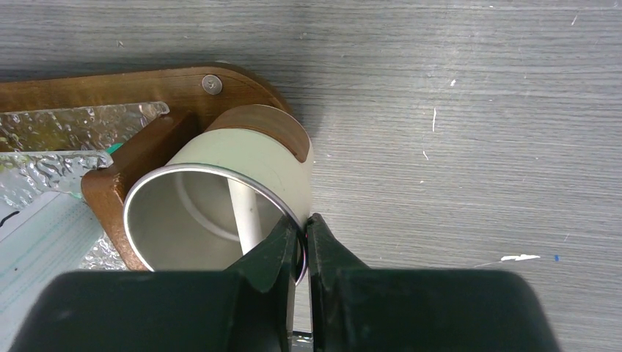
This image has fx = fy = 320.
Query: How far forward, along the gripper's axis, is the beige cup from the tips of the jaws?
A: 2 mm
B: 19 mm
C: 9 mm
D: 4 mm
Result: B
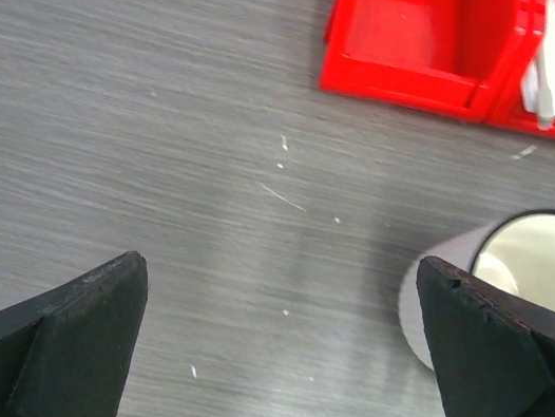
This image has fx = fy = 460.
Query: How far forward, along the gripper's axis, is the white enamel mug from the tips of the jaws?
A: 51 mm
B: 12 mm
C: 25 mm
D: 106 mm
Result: A
